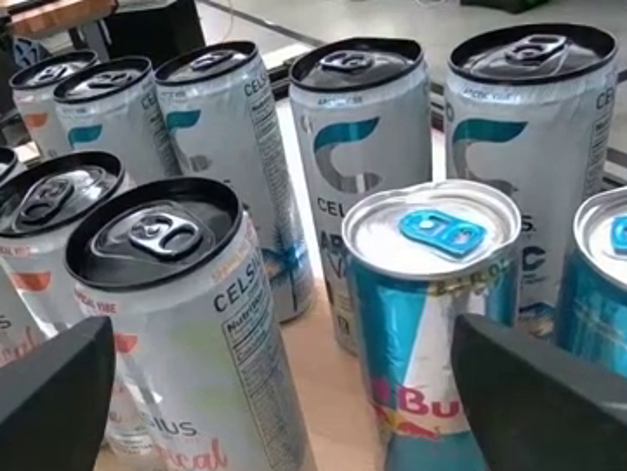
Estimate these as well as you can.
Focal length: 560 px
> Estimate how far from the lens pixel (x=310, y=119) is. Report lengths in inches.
9.0
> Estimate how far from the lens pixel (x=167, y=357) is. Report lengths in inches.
5.9
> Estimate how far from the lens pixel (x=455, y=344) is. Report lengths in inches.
4.4
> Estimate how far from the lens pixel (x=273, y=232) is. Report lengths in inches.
11.9
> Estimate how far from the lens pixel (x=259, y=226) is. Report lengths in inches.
11.7
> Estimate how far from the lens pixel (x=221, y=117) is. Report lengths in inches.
10.3
